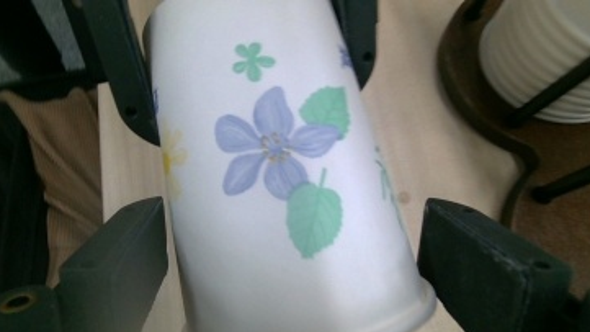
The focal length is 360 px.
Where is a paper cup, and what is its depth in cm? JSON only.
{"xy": [306, 290], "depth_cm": 6.8}
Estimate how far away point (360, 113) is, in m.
0.08
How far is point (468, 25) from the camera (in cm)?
18.7
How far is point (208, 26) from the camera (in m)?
0.08
